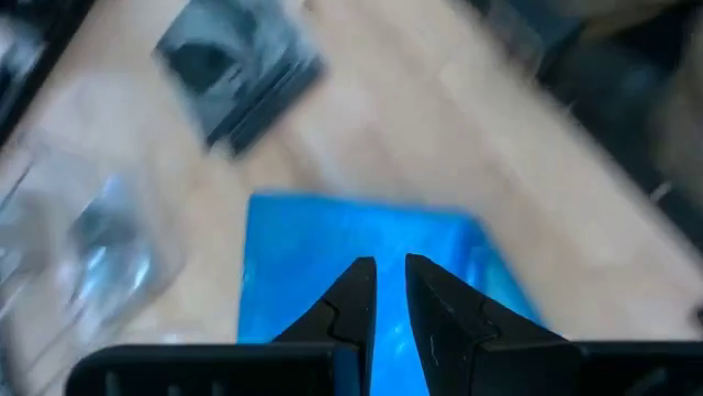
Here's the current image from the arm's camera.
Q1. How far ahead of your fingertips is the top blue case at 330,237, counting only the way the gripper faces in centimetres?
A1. 14.3

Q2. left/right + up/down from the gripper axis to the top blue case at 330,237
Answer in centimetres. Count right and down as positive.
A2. -2.9, 5.9

